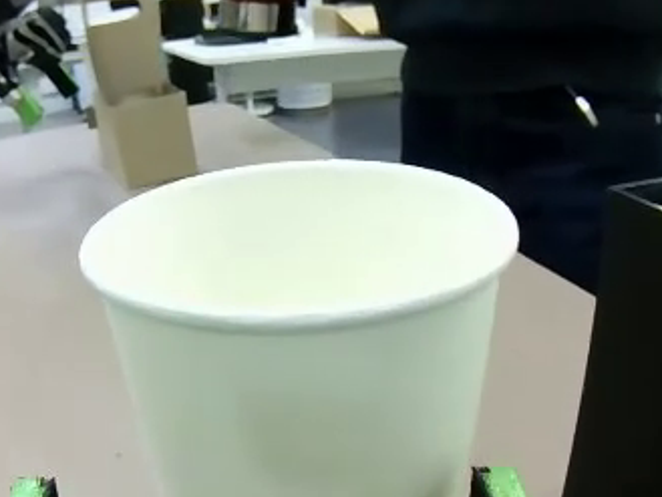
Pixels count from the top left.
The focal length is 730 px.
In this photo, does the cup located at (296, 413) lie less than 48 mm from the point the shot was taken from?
Nope

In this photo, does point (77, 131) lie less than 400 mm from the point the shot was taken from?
Nope

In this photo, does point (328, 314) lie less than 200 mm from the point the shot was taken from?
Yep

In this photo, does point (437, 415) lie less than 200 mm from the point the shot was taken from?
Yep

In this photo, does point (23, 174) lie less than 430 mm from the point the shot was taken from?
Nope

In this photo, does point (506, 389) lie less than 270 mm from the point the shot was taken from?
Nope

